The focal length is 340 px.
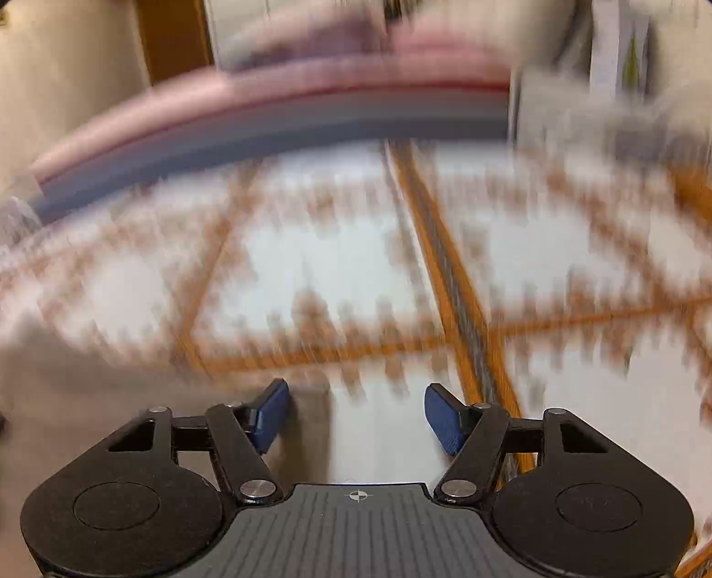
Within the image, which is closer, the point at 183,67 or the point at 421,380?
the point at 421,380

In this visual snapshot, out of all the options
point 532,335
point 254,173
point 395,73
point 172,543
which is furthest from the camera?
point 395,73

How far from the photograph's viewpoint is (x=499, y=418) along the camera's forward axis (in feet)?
0.276

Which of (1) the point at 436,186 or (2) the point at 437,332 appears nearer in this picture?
(2) the point at 437,332

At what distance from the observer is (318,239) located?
29.9cm

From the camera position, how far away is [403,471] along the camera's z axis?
0.145 m

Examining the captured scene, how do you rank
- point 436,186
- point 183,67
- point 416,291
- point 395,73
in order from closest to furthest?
point 416,291, point 436,186, point 395,73, point 183,67

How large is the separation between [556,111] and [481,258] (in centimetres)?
70.1

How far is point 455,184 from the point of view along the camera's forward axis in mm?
361

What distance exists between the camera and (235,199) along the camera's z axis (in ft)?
1.282

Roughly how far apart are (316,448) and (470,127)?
40.04 inches

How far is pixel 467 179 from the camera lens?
37.3cm

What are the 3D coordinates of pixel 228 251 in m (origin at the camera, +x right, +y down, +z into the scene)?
(-0.119, -0.036, 0.303)

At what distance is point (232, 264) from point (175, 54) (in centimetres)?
441.5

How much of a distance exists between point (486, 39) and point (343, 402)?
4.300 ft

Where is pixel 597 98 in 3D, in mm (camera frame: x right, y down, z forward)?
(536, -439, 536)

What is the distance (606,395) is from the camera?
15.4cm

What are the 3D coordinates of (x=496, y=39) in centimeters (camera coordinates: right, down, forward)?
(47.8, -87.7, 87.7)

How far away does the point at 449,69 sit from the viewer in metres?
0.843

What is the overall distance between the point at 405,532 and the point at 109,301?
0.336 m

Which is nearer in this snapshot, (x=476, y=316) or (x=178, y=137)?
(x=476, y=316)

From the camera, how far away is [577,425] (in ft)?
0.235

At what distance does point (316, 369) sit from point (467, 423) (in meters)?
0.117
